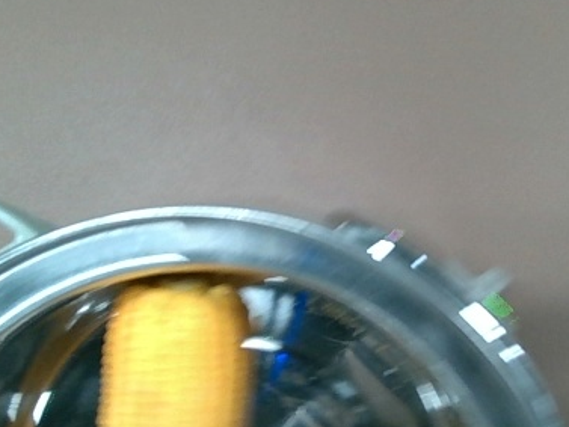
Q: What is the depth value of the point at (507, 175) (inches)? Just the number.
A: 12.0
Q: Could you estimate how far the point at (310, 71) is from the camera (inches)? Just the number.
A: 12.5
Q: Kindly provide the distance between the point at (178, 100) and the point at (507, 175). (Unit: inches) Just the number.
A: 7.1
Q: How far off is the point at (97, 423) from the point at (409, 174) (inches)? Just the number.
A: 7.5
